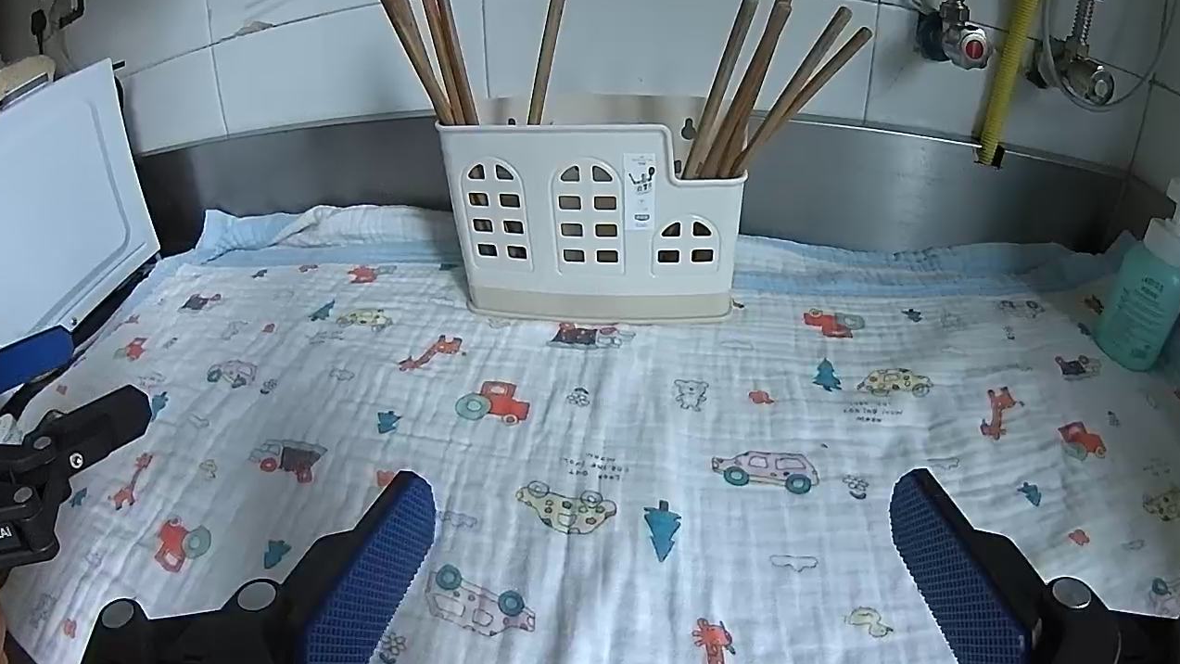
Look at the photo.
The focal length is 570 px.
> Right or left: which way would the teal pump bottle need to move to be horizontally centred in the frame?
Left.
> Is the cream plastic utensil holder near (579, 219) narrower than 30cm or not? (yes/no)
Yes.
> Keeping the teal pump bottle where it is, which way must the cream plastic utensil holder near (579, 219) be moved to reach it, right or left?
Right.
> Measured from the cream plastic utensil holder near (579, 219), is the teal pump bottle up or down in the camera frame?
Down.
